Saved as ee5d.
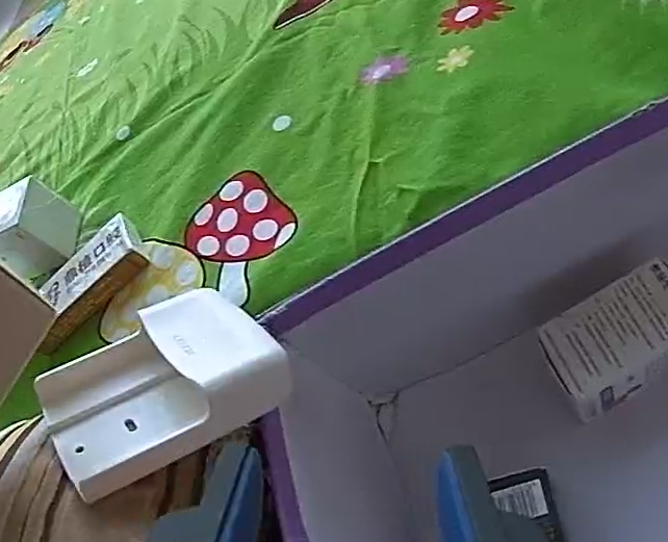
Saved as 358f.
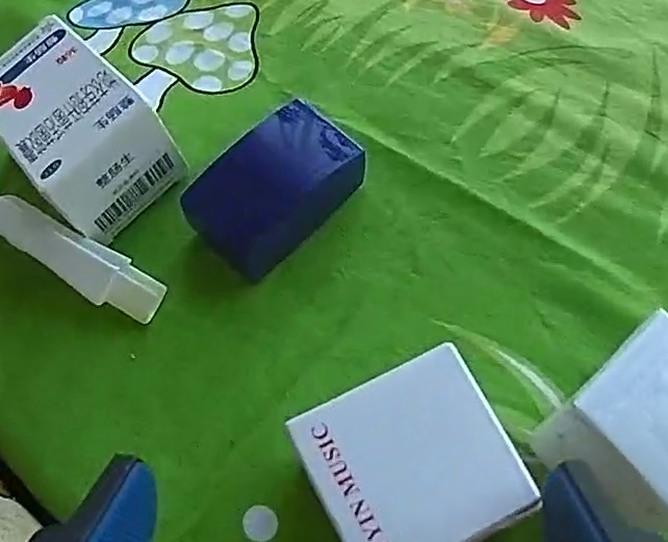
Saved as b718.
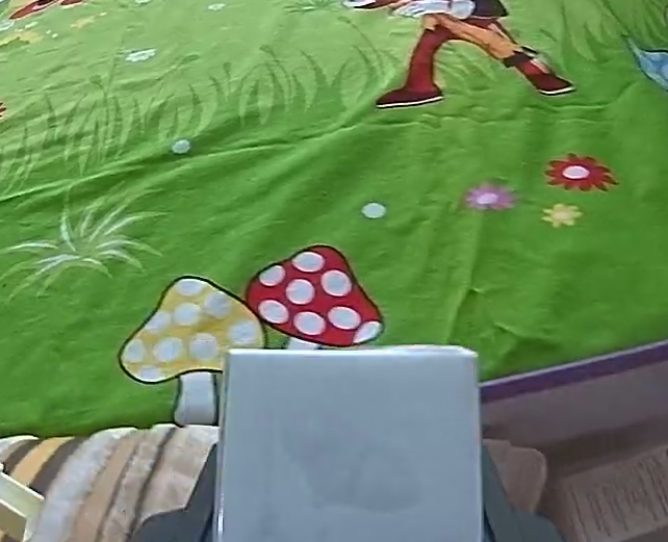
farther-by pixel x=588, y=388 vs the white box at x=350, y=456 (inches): 6.1
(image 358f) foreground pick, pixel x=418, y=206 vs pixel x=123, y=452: pixel x=123, y=452
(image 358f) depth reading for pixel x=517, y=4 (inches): 9.5
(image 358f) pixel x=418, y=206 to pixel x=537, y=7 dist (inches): 4.5
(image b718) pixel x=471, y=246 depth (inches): 11.2
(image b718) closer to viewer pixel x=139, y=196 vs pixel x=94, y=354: pixel x=94, y=354
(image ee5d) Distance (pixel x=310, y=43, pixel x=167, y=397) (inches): 8.4
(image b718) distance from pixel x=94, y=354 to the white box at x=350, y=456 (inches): 8.5
